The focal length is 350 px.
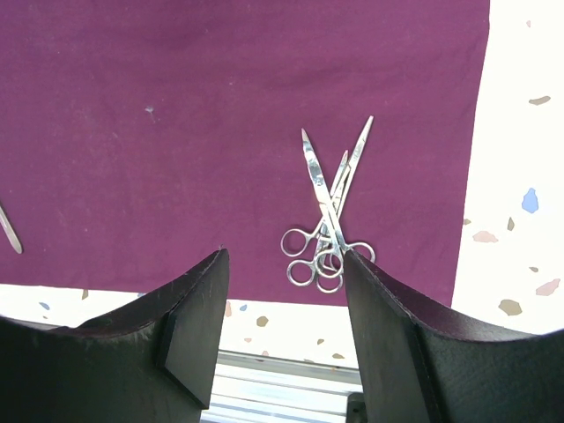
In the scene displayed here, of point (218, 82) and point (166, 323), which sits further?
point (218, 82)

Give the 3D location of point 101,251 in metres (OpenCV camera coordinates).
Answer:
(-0.203, 0.038, 0.373)

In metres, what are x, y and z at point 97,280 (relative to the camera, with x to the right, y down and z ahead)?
(-0.217, 0.072, 0.389)

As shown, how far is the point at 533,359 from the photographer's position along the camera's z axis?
3.9 cm

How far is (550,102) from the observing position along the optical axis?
25.3 centimetres

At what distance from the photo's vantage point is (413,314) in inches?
3.16

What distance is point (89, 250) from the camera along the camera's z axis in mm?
376

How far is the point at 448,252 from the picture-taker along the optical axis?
30.3cm

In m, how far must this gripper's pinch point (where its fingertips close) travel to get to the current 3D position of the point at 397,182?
0.176

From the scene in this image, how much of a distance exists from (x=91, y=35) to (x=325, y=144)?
0.223 m

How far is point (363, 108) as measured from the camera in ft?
0.908

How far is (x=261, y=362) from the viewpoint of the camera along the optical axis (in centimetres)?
38.5

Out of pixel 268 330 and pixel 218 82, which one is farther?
pixel 268 330

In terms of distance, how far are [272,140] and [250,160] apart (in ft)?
0.090

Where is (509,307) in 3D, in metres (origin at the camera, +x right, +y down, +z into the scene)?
(0.200, 0.083, 0.311)

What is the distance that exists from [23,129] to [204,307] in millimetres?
355

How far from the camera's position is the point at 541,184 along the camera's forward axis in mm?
272

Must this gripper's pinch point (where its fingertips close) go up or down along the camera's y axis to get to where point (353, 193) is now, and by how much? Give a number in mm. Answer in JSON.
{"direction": "up", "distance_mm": 38}

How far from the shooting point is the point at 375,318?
97mm

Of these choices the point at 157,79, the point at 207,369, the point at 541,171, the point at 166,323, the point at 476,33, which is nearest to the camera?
the point at 166,323

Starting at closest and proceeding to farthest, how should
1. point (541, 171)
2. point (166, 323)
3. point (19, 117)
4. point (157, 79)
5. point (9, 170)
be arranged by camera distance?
point (166, 323)
point (541, 171)
point (157, 79)
point (19, 117)
point (9, 170)

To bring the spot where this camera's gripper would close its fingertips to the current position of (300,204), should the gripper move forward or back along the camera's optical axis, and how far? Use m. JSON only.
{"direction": "forward", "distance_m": 0.163}

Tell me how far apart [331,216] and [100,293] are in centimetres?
28.6

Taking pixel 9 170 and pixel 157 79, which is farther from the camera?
pixel 9 170

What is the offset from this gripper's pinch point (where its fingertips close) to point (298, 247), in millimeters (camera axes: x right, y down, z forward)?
(10, 10, 177)

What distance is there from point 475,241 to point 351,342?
156 millimetres

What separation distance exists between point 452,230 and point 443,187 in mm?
39
